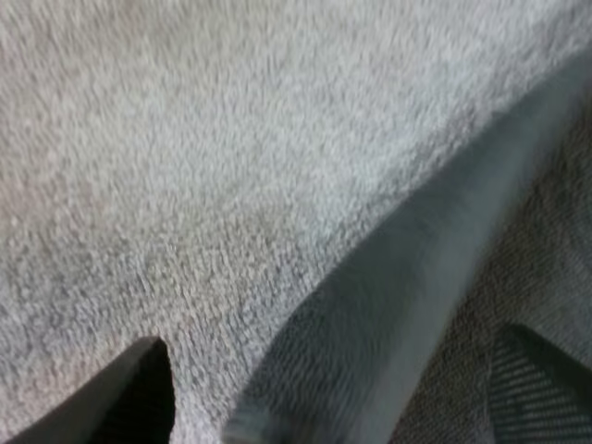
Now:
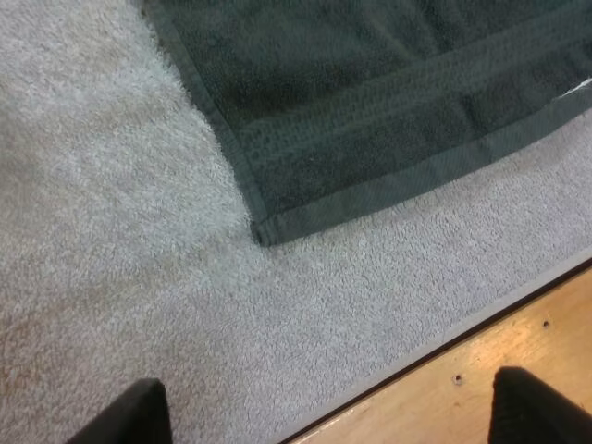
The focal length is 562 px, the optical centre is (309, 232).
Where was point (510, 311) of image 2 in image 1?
out of view
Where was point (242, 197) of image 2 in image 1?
out of view
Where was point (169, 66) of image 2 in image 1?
out of view
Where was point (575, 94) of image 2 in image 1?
out of view
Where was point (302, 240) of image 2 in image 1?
out of view
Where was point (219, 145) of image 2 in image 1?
out of view
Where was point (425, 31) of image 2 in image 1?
out of view
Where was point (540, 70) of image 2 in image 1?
out of view
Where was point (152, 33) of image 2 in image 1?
out of view
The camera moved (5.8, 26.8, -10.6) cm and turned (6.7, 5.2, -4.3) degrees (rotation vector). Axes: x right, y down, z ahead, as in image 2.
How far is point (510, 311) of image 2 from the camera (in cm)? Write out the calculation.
Same point in image 1: out of view, so can't triangulate
Estimated depth ≈ 34.0 cm
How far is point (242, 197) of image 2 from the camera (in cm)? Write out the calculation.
Same point in image 1: out of view, so can't triangulate
Estimated depth ≈ 29.1 cm
